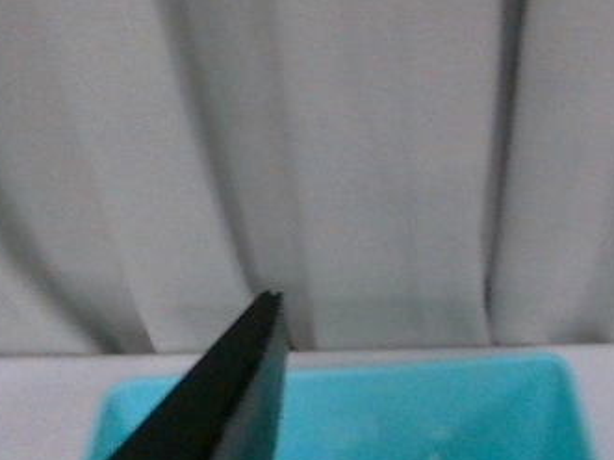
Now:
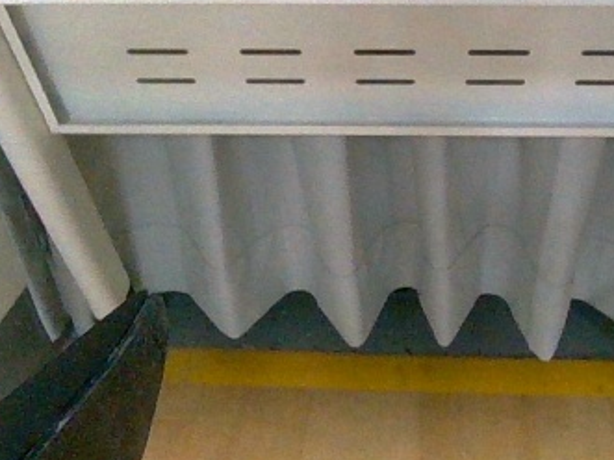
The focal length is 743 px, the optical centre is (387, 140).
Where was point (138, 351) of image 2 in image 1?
on the gripper
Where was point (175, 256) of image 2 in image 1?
hidden
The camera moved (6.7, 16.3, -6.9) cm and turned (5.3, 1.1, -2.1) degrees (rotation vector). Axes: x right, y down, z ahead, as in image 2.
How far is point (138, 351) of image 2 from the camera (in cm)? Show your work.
In image 1: it moves with the camera, so can't triangulate
Depth: about 9.0 cm
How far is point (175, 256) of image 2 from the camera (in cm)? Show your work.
In image 1: hidden, so can't triangulate
Depth: about 75.9 cm
